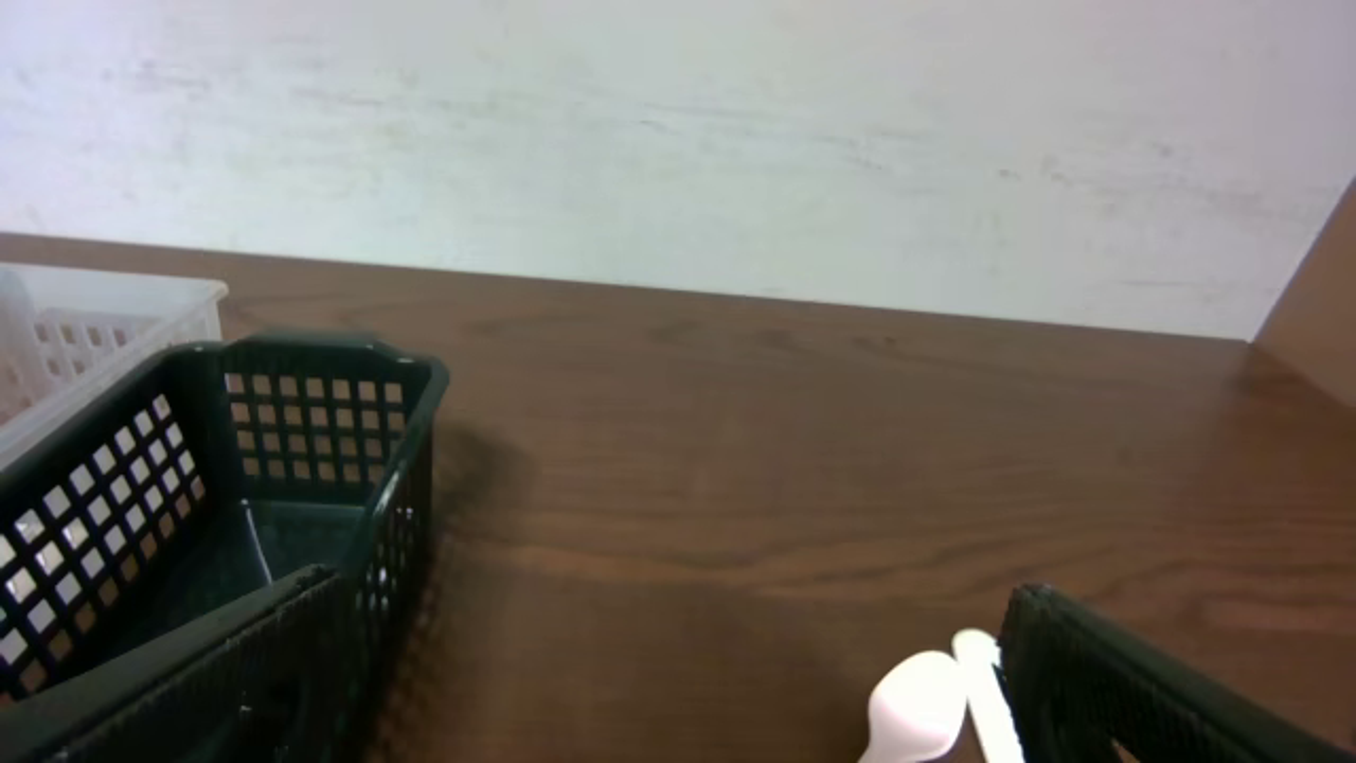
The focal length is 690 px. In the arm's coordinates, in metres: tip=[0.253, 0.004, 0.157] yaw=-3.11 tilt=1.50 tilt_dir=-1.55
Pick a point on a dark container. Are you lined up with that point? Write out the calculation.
Dark container: pixel (234, 488)
Going straight down, the gripper lands: below the picture
Error right in the picture ≈ -0.210 m
Error up in the picture ≈ 0.199 m
Picture right, in the arm's axes = (cos(yaw), sin(yaw)) = (cos(-3.11), sin(-3.11)) = (-1.000, -0.032)
Picture up, in the arm's axes = (-sin(yaw), cos(yaw)) = (0.032, -1.000)
Move = error right × picture right + error up × picture up = -0.210 × (-1.000, -0.032) + 0.199 × (0.032, -1.000) = (0.216, -0.192) m
Goal = tip + move = (0.253, 0.004) + (0.216, -0.192) = (0.469, -0.188) m
Length of the move = √(0.216² + (-0.192)²) = 0.289 m
Lined up (within 0.02 m)? 0.289 ≥ 0.02, so no
